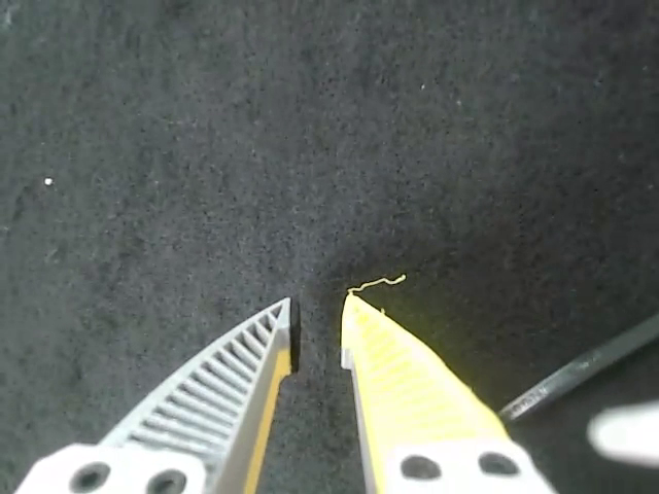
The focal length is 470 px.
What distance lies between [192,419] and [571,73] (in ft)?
0.376

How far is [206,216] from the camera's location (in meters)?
0.136

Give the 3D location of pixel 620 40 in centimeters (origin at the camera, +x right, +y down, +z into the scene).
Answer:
(7.1, -4.7, 11.0)

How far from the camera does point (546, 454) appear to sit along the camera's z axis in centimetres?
12.5

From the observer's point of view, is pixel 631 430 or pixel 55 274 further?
pixel 55 274

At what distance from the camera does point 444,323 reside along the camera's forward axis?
0.414ft

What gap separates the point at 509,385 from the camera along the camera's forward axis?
0.125m

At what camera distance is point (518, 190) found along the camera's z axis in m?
0.119

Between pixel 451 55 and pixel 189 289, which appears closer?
pixel 451 55

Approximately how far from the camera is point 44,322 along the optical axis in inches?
5.95

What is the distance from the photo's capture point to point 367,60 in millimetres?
122

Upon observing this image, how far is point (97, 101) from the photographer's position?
13.9cm

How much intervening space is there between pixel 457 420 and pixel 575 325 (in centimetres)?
5.8

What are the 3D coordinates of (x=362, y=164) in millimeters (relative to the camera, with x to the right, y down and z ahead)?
(12, -21, 125)

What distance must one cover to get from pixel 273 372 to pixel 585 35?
0.354ft

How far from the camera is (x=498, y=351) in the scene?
0.124 metres

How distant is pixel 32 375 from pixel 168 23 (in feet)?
0.392

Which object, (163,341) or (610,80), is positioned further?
(163,341)

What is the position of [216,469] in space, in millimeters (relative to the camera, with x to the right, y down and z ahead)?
(-16, 36, 75)

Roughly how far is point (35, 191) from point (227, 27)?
78 millimetres

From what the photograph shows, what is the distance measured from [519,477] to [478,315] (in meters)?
0.060
